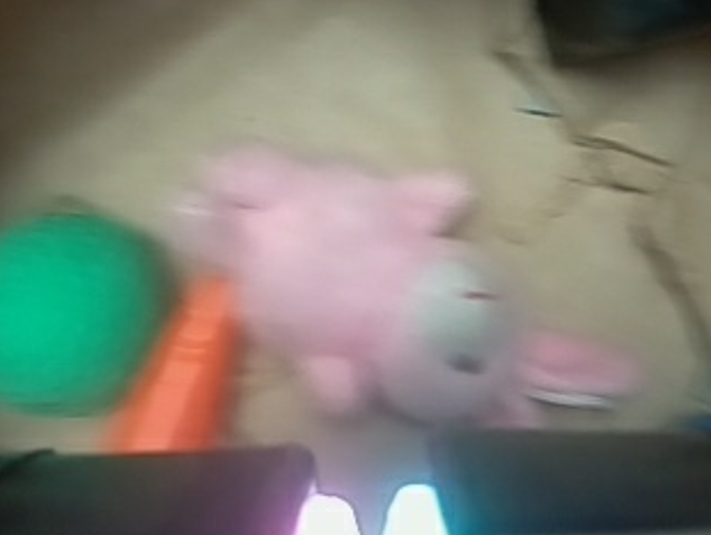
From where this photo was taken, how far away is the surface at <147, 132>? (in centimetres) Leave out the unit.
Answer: 17.4
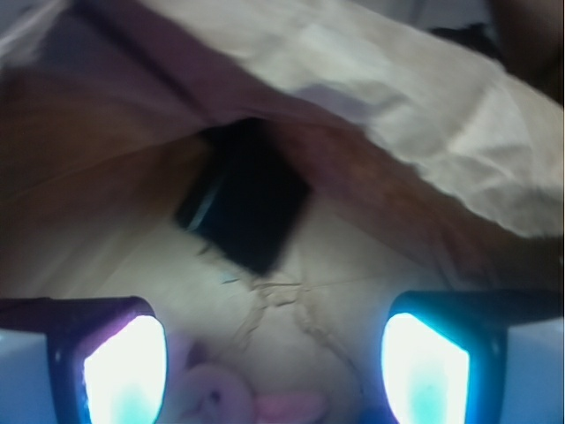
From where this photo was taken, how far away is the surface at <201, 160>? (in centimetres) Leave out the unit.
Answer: 15.4
